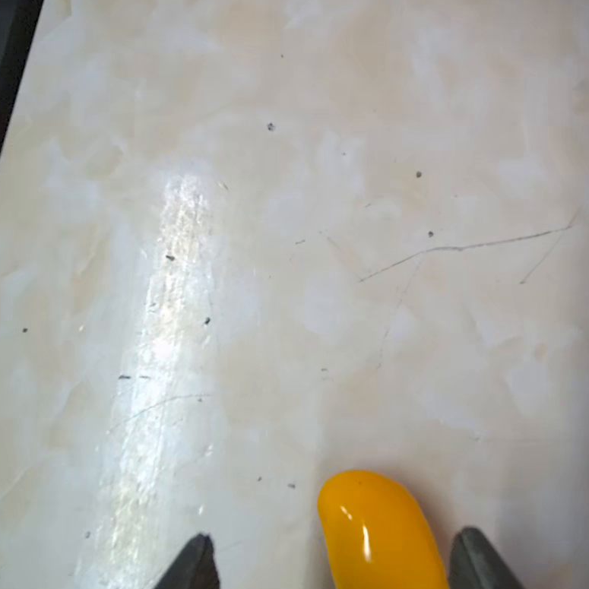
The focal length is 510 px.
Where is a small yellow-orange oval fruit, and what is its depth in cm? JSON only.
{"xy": [386, 564], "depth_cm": 11.2}
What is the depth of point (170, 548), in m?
0.133
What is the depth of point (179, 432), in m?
0.140
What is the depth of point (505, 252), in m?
0.147
